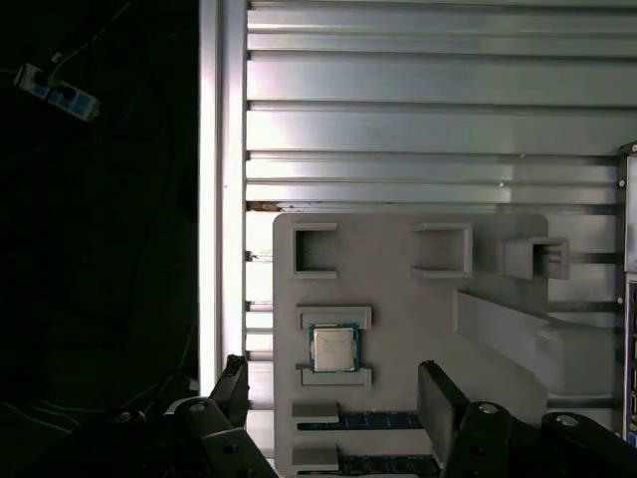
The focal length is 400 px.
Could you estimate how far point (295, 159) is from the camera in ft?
1.037

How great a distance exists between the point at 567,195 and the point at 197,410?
0.330 meters

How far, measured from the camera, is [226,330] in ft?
1.040

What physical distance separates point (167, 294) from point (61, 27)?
844 millimetres

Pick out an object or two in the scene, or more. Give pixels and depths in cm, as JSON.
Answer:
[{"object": "grey holder plate", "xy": [398, 320], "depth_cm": 31.0}, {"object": "cpu", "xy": [333, 348], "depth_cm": 29.7}]

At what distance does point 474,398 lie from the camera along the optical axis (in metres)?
0.313

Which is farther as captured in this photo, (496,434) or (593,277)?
(593,277)

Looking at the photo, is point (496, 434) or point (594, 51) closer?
point (496, 434)

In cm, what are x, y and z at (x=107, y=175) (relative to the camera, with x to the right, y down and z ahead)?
(-61.1, -20.8, 114.7)

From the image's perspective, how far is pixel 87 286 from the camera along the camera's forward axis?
1.152 metres

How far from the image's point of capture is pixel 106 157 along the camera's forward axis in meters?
1.146

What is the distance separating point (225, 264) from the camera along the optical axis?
0.317 m

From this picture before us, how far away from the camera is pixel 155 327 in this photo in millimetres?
1159

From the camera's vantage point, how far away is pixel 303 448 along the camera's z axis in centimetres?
30.9

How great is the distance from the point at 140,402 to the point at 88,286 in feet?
1.243

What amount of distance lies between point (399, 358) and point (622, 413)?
0.601 feet

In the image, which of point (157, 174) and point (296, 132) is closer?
point (296, 132)

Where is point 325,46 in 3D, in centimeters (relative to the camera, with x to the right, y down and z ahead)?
(0.8, -16.0, 31.3)
